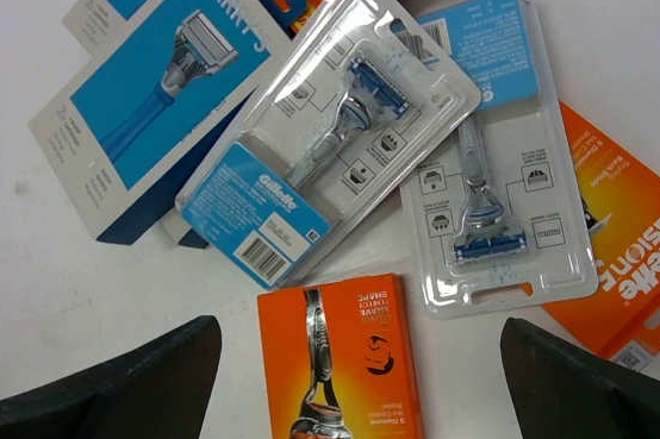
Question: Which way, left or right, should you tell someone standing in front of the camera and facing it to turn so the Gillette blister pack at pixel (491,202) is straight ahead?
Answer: Left.

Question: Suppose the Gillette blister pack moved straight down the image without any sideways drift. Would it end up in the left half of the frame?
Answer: No.

